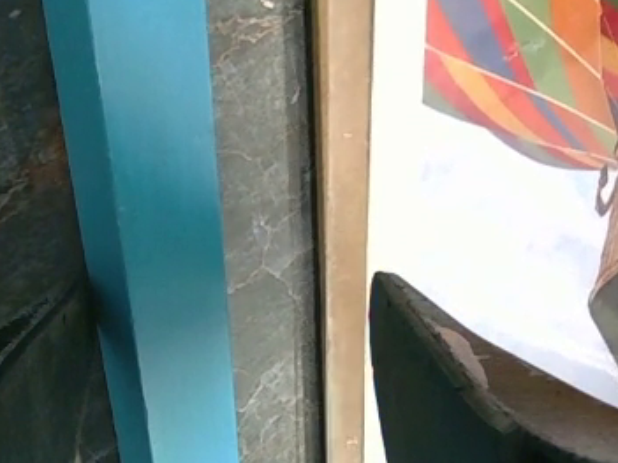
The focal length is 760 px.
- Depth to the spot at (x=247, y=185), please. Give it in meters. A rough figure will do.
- 0.17 meters
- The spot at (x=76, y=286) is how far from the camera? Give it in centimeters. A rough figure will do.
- 14 centimeters
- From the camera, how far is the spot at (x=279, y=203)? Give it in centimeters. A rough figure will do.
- 17 centimeters
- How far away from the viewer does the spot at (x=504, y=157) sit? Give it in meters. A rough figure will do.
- 0.21 meters
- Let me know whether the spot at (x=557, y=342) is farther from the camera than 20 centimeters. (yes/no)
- yes
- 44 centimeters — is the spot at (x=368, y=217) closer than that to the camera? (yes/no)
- yes
